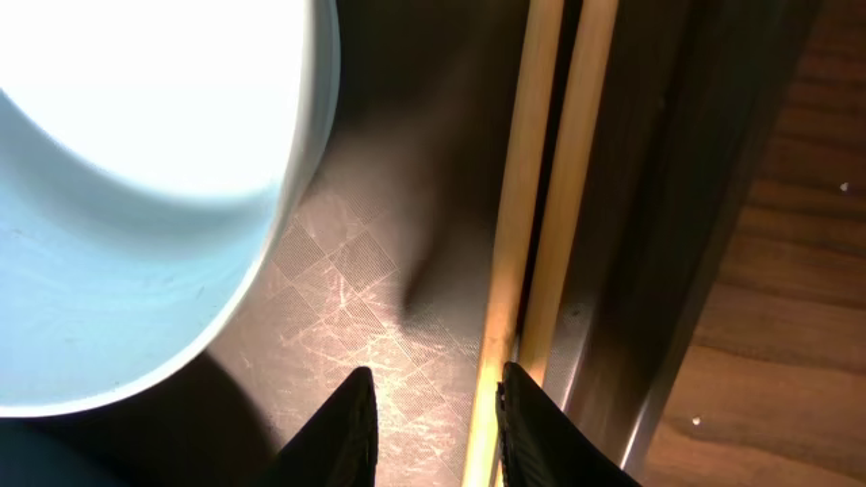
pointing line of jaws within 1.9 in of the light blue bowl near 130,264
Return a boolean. false
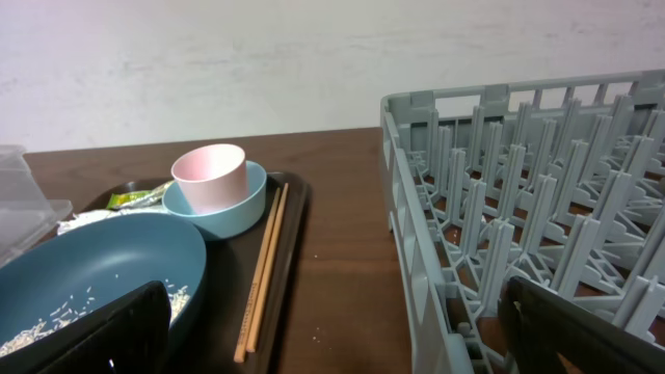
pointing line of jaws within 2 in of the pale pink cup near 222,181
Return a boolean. false
